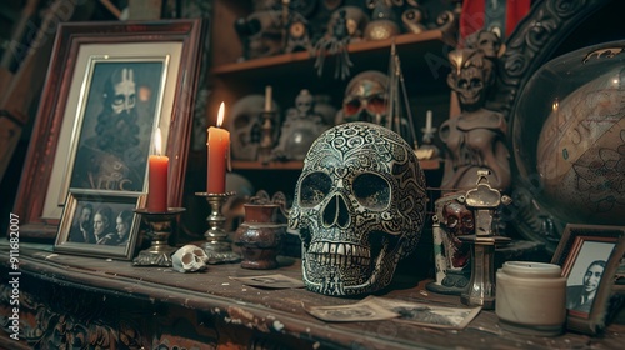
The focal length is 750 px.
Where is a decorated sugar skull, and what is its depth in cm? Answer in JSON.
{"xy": [358, 209], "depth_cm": 82.3}
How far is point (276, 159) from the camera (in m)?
1.189
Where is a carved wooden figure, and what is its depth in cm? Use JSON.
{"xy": [475, 119], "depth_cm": 98.0}
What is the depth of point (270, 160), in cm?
119.8
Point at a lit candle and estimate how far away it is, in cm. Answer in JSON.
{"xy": [218, 155], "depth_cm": 100.7}
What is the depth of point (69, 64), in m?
1.189
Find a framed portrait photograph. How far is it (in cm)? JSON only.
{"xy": [109, 114], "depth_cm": 115.2}
